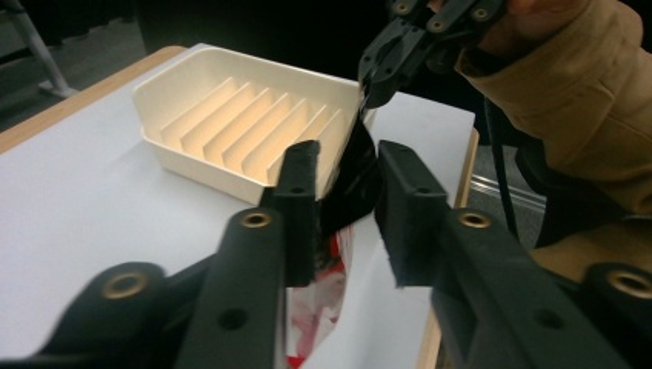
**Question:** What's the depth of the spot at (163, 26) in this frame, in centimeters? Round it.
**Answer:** about 128 cm

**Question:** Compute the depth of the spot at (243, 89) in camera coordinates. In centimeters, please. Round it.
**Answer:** about 40 cm

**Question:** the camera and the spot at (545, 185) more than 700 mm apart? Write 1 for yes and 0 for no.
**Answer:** 0

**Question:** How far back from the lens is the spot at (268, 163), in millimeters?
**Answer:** about 351 mm

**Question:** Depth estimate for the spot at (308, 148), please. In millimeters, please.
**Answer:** about 109 mm

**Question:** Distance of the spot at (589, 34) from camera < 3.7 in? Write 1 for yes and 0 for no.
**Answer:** 0

